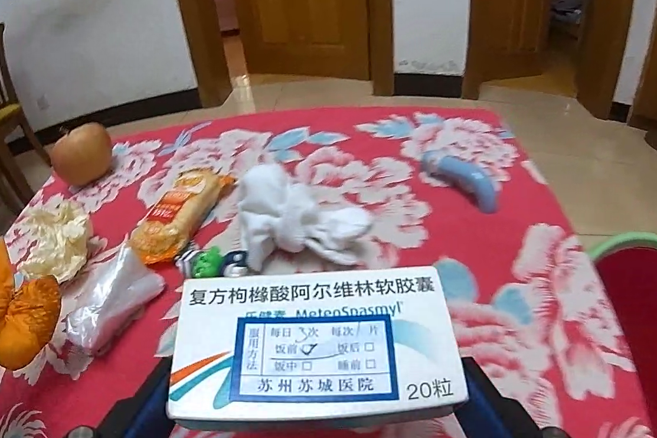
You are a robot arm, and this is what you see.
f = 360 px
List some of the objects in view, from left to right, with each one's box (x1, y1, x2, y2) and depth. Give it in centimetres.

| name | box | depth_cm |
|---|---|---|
| crumpled yellow paper | [18, 200, 91, 284] | 22.3 |
| brown round fruit | [50, 123, 112, 187] | 30.0 |
| clear plastic bag | [66, 241, 165, 355] | 18.7 |
| orange snack package | [130, 169, 235, 265] | 23.6 |
| small green toy | [192, 246, 223, 279] | 20.9 |
| white cloth | [238, 164, 372, 272] | 21.0 |
| blue curved object | [421, 151, 498, 214] | 24.8 |

